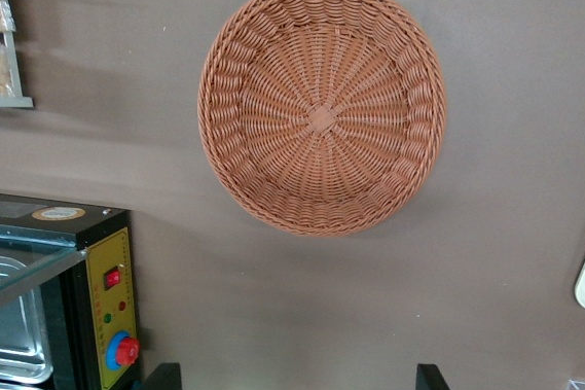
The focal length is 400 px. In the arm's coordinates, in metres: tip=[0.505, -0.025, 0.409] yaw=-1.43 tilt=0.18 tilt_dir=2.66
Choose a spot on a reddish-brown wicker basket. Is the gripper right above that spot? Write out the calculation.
Reddish-brown wicker basket: at (323, 100)
Spot straight below the gripper: (351, 190)
Offset right in the picture ≈ -0.036 m
Offset up in the picture ≈ 0.115 m
Picture right, in the arm's axes = (cos(yaw), sin(yaw)) = (cos(-1.43), sin(-1.43)) = (0.140, -0.990)
Picture up, in the arm's axes = (-sin(yaw), cos(yaw)) = (0.990, 0.140)
Move = offset right × picture right + offset up × picture up = -0.036 × (0.140, -0.990) + 0.115 × (0.990, 0.140) = (0.109, 0.052) m
New position = tip + move = (0.505, -0.025) + (0.109, 0.052) = (0.614, 0.027) m
Distance to move = √(0.109² + 0.052²) = 0.121 m
Lined up (within 0.02 m)? 0.121 ≥ 0.02, so no
